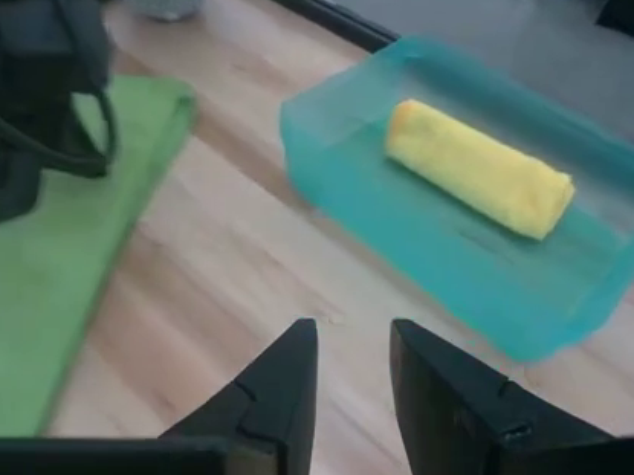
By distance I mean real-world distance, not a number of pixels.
Q: Please compute the straight-line distance between point (184, 101) and point (440, 158).
A: 241 millimetres
Q: Please compute the straight-line distance between point (280, 52) and point (142, 307).
A: 329 millimetres
Q: Please compute the straight-line distance between point (124, 199) and point (260, 191).
A: 106 millimetres
Q: Camera-to-point (184, 101) range?
A: 465 millimetres
